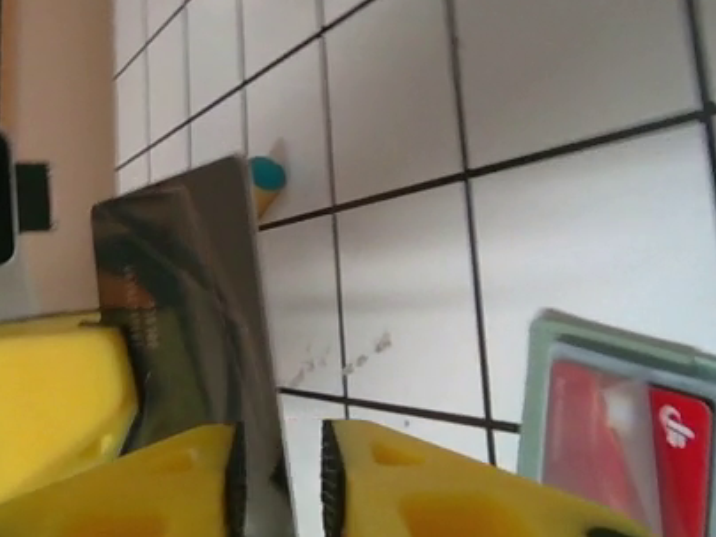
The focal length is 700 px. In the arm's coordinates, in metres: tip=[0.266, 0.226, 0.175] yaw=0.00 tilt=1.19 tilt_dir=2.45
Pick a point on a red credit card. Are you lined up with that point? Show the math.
Red credit card: pixel (681, 415)
Where the gripper would land, going straight down: right of the picture
Error right in the picture ~ -0.047 m
Error up in the picture ~ -0.011 m
Picture right, in the arm's axes = (cos(yaw), sin(yaw)) = (cos(0.00), sin(0.00)) = (1.000, 0.000)
Picture up, in the arm's axes = (-sin(yaw), cos(yaw)) = (0.000, 1.000)
Move = error right * picture right + error up * picture up = -0.047 * (1.000, 0.000) + (-0.011) * (0.000, 1.000) = (-0.047, -0.011) m
Goal = tip + move = (0.266, 0.226) + (-0.047, -0.011) = (0.219, 0.215) m
Length of the move = sqrt((-0.047)**2 + (-0.011)**2) = 0.048 m
Lined up (within 0.02 m)? 0.048 >= 0.02, so no
